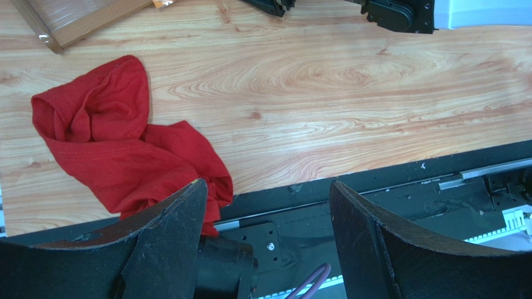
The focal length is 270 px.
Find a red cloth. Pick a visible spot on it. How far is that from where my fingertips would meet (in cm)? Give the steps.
Where the fingertips would meet: at (268, 186), depth ≈ 14.9 cm
Red cloth: at (112, 143), depth ≈ 32.5 cm
Forward = object depth − fingertip depth = 32.5 − 14.9 = 17.6 cm
Right of the fingertips ≈ -19.0 cm
Down from the fingertips ≈ -2.9 cm
Straight-line distance = √(forward² + right² + down²) = √(17.6² + (-19.0)² + (-2.9)²) = 26.1 cm
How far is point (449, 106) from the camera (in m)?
0.504
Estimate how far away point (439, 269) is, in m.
0.053
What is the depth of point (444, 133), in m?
0.496
